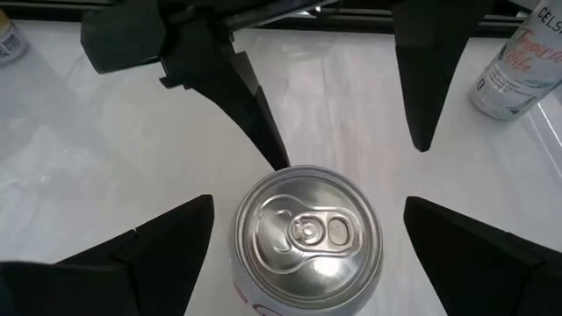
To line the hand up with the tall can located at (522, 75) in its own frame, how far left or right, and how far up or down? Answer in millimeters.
right 203 millimeters / up 38 millimeters

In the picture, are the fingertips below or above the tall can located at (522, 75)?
below

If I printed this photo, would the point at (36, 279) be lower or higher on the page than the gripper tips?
lower

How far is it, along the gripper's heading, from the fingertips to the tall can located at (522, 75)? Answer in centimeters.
~16.9 centimeters

